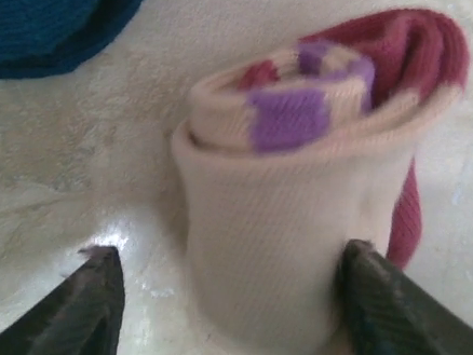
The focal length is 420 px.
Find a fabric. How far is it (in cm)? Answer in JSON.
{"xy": [297, 140], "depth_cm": 7.7}
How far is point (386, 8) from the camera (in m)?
0.135
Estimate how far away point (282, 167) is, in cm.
7.5
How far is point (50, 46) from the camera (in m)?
0.077
